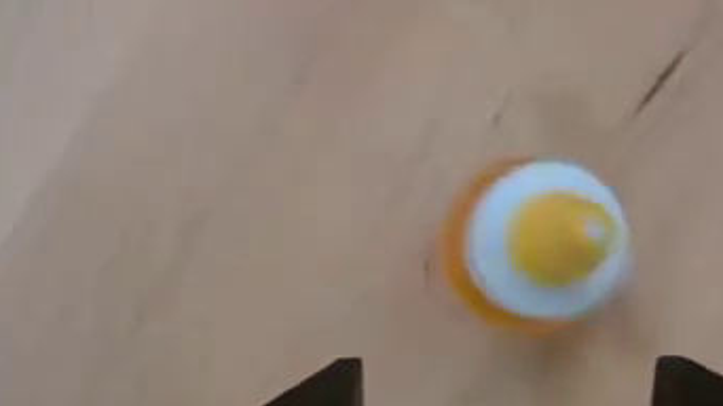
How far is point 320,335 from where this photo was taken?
0.205 meters

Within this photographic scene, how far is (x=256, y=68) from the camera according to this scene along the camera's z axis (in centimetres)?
21.4

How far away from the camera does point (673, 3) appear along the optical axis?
210mm

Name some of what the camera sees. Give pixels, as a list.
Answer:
- orange-topped little bottle (540, 244)

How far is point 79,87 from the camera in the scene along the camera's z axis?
21.6 centimetres

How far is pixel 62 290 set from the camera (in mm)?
210

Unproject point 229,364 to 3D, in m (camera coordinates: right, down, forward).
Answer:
(-0.039, 0.049, 0.206)

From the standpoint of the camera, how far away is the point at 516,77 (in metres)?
0.210

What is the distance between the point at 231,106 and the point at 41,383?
100mm

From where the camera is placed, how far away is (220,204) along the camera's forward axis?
0.211 metres

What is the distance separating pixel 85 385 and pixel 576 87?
17.3 centimetres

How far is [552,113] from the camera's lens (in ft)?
0.683

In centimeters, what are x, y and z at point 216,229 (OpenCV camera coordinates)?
(-4.3, 0.8, 21.0)

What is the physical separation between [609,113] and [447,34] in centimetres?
5.5

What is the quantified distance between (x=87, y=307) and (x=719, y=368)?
7.60 inches
